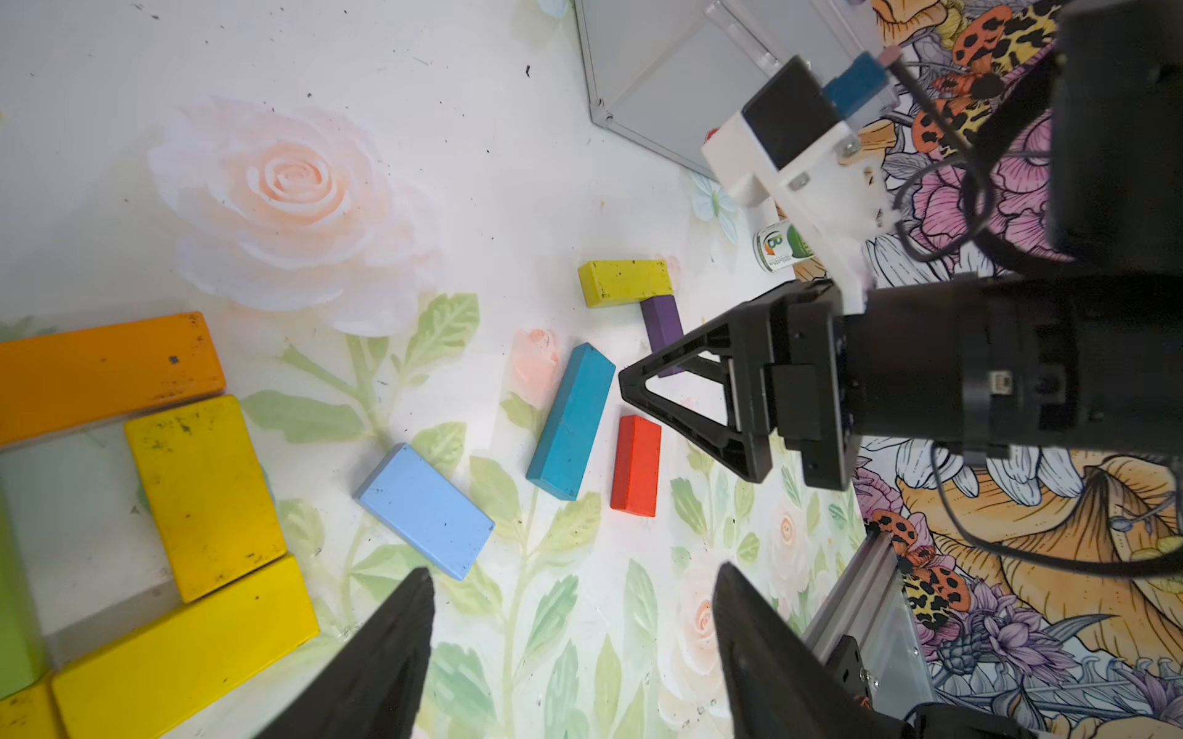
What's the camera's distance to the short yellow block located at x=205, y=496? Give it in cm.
14.4 cm from the camera.
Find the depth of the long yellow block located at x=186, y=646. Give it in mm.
I'd say 134 mm.
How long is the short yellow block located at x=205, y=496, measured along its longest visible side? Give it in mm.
Somewhere around 59 mm.
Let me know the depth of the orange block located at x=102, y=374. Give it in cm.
About 13.5 cm.
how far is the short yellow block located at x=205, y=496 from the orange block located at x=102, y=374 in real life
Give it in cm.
roughly 4.9 cm
